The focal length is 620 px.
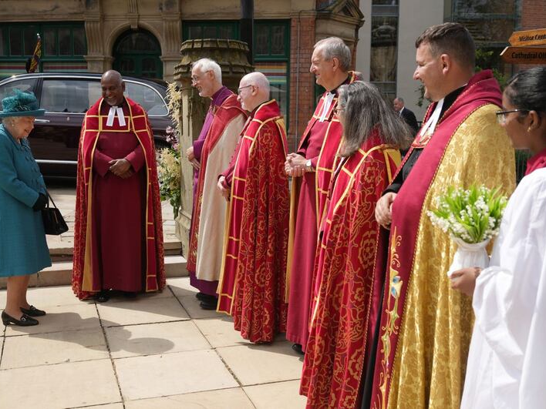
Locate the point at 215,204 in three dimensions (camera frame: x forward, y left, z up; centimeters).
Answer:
(535, 49, 0)

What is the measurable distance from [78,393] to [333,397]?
5.46 feet

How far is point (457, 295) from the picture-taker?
2.44 m

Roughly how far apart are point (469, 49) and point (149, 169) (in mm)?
3641

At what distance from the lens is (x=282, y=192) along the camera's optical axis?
475 cm

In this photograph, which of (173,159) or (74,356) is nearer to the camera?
(74,356)

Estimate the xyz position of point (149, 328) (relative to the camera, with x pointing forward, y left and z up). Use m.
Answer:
(5.03, 1.00, -1.01)

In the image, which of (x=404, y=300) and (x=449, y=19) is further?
(x=449, y=19)

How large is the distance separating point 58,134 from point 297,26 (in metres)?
7.30

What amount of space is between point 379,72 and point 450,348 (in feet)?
59.3

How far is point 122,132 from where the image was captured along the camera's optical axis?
18.6 ft

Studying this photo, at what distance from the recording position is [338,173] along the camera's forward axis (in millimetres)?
3460

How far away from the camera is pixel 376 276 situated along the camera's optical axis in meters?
3.01

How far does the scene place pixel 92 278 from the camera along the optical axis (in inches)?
222

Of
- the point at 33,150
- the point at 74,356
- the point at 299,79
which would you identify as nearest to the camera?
the point at 74,356

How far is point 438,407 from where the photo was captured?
8.07ft

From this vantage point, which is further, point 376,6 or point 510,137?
point 376,6

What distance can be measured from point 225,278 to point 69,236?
9.52 ft

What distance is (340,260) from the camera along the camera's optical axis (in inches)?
131

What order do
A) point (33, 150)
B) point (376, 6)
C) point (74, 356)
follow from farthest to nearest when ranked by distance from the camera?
point (376, 6) > point (33, 150) > point (74, 356)

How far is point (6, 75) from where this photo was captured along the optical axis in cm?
1627

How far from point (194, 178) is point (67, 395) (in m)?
2.58

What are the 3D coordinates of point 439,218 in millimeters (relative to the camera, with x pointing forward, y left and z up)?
(2181, -581, -48)
